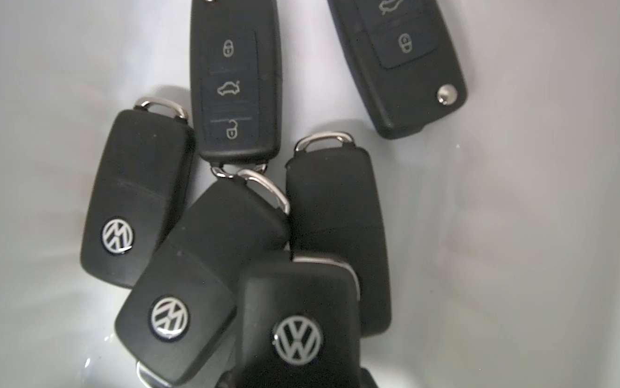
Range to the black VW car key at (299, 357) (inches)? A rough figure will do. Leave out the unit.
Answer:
3
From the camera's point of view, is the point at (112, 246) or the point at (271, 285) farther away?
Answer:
point at (112, 246)
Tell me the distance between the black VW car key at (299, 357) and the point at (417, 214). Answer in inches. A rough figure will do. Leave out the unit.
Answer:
3
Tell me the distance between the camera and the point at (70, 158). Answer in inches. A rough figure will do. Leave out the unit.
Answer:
4
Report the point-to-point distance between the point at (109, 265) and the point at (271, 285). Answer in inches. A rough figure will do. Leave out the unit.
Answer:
3
